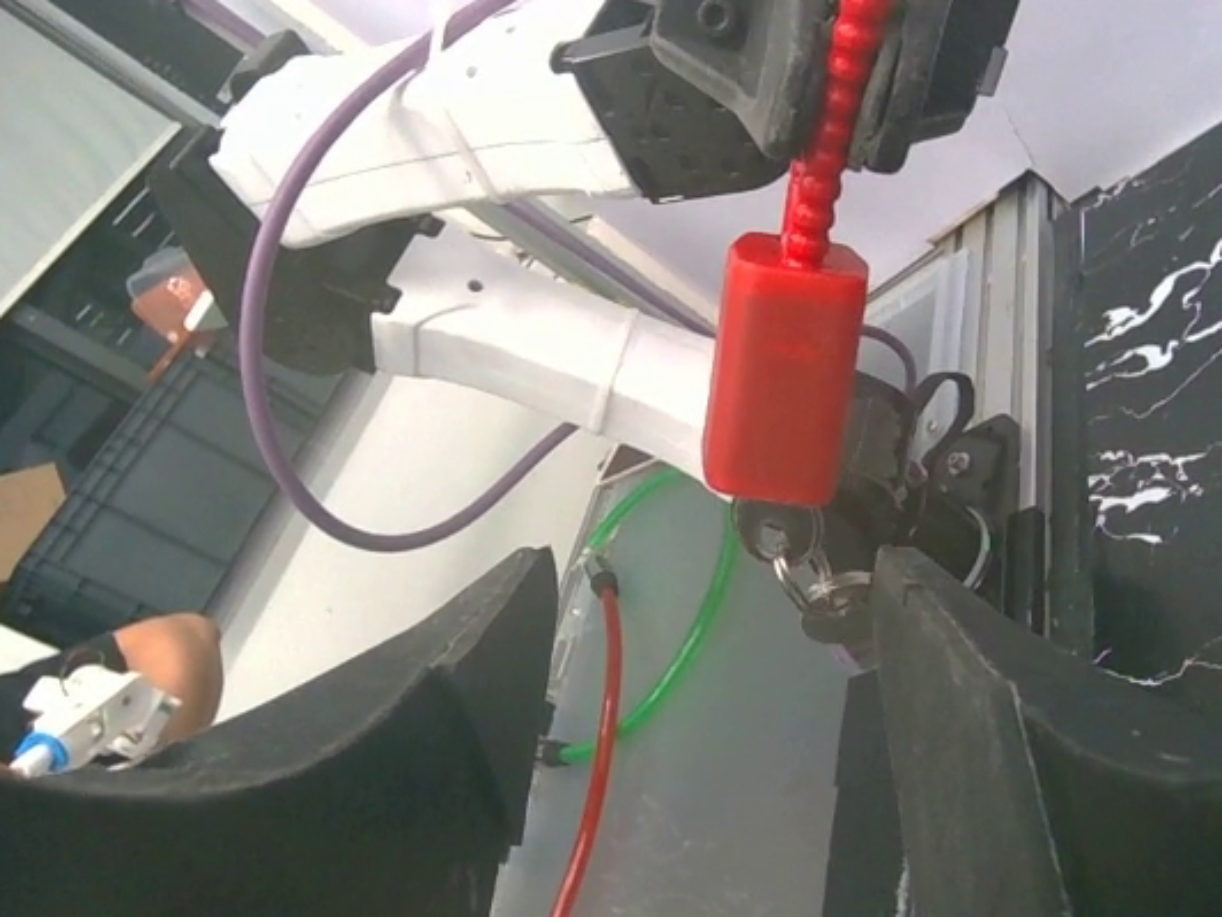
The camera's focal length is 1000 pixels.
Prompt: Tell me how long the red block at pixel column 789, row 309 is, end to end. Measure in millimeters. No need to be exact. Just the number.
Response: 30

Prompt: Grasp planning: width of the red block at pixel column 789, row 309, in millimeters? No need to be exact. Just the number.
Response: 17

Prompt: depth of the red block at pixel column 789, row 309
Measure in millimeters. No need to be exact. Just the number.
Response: 122

